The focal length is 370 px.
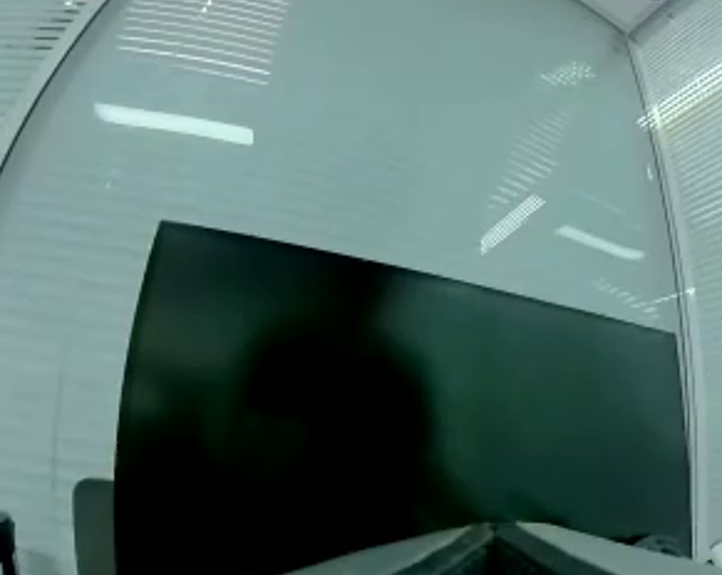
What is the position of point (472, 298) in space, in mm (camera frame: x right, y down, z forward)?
(104, 9, 344)

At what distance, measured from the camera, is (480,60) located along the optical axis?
728 mm

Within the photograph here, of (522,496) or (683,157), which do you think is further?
(683,157)

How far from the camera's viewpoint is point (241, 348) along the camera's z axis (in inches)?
11.10

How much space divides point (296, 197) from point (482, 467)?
16.82 inches

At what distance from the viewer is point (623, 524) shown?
29.4cm

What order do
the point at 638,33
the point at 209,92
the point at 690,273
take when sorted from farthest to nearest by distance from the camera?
the point at 638,33 > the point at 690,273 > the point at 209,92

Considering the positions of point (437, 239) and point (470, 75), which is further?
point (470, 75)

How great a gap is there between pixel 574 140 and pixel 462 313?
653 mm

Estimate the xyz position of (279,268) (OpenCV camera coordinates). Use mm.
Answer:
(-65, -15, 309)

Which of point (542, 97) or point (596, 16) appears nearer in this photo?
point (542, 97)

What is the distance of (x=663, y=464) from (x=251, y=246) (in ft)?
1.714

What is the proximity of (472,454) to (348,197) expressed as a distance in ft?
1.322

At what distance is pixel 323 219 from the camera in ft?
1.785

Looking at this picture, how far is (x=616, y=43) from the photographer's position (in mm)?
963

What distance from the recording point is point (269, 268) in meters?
0.308

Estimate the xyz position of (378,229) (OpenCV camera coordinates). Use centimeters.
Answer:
(2.4, -8.5, 55.8)

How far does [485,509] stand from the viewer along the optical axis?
275 mm

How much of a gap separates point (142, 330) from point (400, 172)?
0.443m

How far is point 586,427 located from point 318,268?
312mm

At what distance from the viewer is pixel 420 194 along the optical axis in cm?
59.2

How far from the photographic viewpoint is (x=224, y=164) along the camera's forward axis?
1.766 feet

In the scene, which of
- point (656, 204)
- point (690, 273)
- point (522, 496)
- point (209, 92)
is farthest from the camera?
point (656, 204)
